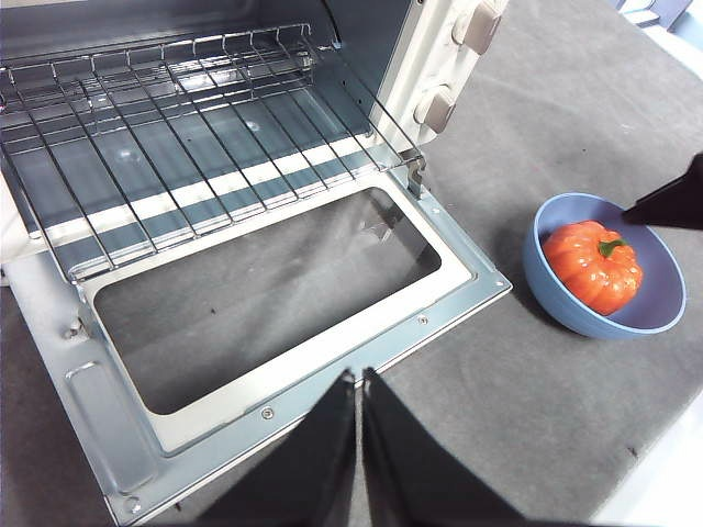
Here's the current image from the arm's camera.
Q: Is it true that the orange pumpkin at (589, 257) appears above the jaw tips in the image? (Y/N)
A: Y
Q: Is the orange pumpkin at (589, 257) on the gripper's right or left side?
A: right
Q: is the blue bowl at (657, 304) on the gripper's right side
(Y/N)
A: Y
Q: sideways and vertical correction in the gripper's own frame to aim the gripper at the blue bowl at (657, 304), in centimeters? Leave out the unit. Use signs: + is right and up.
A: 24.3, -10.3
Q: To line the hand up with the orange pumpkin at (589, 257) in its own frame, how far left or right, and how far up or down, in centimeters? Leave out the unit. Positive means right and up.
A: 18.2, -6.2
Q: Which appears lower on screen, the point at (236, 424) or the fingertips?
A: the point at (236, 424)
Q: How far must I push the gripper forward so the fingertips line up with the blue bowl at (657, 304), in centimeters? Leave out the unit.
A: 25.8
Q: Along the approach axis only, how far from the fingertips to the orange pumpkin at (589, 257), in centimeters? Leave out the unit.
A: 26.0
